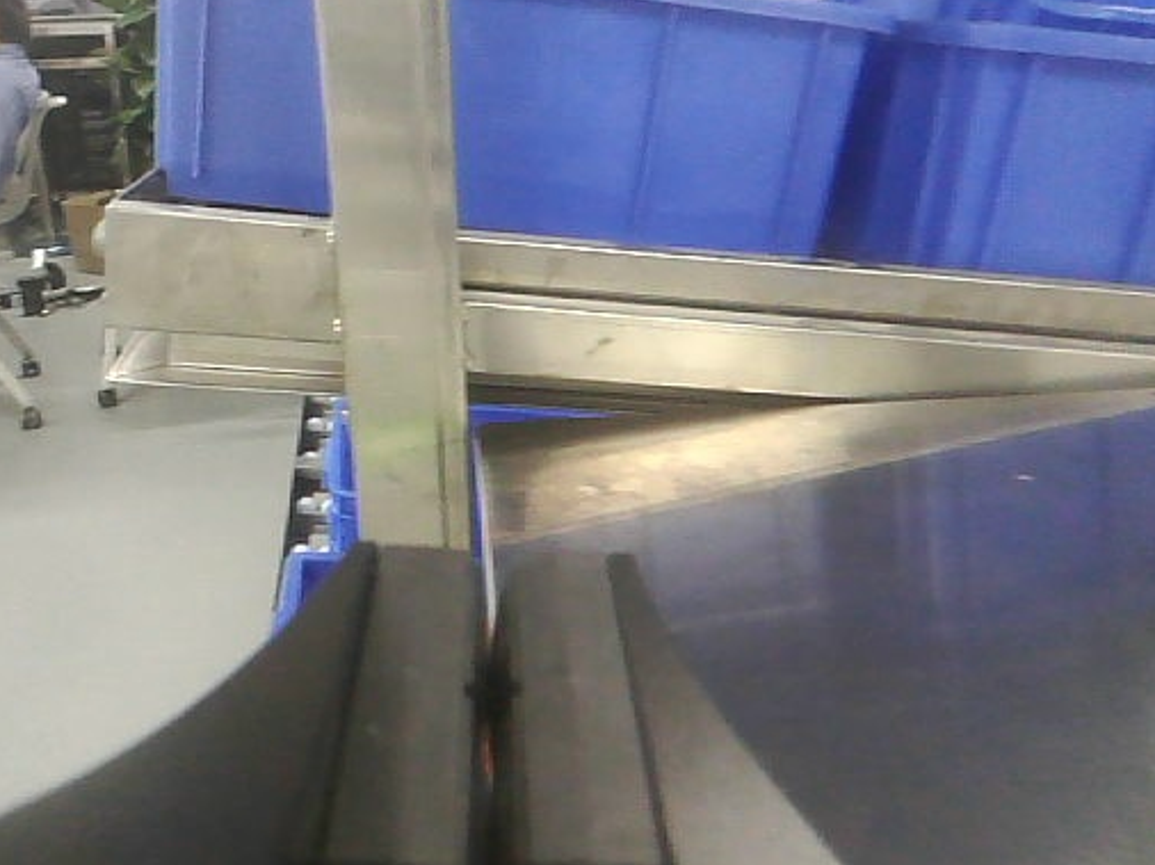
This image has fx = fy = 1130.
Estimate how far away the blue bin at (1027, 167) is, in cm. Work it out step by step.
True span ≈ 14.5 cm
Opposite edges: (1019, 272), (1040, 28)
Span in the image = √((1040 - 1019)² + (272 - 28)²) = 245 px
Depth = focal length · true span / span in the image = 1130 · 14.5 / 245 = 66.9 cm
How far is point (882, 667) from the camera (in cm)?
38.5
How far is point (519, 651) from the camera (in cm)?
9.6
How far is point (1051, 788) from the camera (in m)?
0.32
